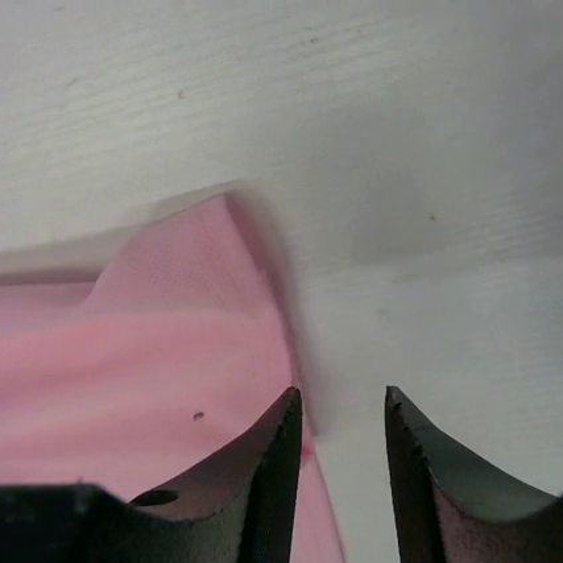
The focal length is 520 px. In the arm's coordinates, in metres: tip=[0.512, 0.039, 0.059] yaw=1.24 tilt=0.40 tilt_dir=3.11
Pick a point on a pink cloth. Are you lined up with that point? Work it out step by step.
Pink cloth: pixel (111, 381)
Going straight down, the gripper lands at: (360, 317)
Gap right in the image ≈ -0.103 m
Gap up in the image ≈ -0.035 m
Image right, in the arm's axes = (cos(yaw), sin(yaw)) = (cos(1.24), sin(1.24)) = (0.325, 0.946)
Image up, in the arm's axes = (-sin(yaw), cos(yaw)) = (-0.946, 0.325)
Move = gap right × image right + gap up × image up = -0.103 × (0.325, 0.946) + (-0.035) × (-0.946, 0.325) = (0.000, -0.109) m
Target = tip + move = (0.512, 0.039) + (0.000, -0.109) = (0.512, -0.070) m
Distance to move = √(0.000² + (-0.109)²) = 0.109 m
Lined up (within 0.02 m)? 0.109 ≥ 0.02, so no
